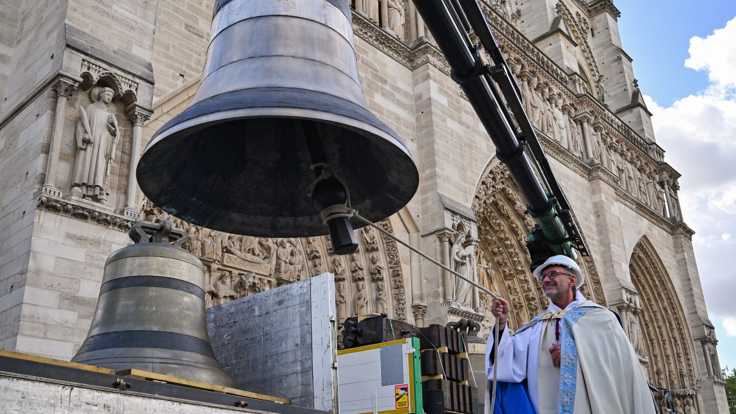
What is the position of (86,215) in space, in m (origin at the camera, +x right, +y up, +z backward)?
(-2.49, -0.07, -6.18)

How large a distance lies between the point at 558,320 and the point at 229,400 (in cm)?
142

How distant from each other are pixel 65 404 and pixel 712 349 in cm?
2186

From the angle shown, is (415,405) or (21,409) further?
(415,405)

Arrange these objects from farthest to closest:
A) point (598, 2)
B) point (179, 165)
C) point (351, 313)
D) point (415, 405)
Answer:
point (598, 2), point (351, 313), point (415, 405), point (179, 165)

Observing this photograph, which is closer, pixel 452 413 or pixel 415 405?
pixel 415 405

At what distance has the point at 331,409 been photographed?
365cm

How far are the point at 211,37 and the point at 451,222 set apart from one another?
8.06 metres

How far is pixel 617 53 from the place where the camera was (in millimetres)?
24203

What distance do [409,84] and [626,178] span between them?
34.3 feet

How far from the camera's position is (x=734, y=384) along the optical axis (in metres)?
38.9

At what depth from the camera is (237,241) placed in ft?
28.2

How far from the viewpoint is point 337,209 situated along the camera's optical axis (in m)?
2.73

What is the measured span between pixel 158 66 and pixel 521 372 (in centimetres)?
642

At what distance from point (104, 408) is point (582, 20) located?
24.4m

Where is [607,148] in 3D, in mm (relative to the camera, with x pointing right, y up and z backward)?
(6667, 1641, -19500)

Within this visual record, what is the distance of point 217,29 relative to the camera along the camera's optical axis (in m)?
3.06

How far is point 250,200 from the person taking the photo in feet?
11.2

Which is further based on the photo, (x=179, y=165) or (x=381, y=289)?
(x=381, y=289)

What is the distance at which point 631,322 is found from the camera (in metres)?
16.2

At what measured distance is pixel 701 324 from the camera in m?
20.7

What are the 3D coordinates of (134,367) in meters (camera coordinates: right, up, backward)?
(-0.99, -0.68, -2.98)

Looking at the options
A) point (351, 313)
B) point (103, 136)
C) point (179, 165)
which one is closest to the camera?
point (179, 165)
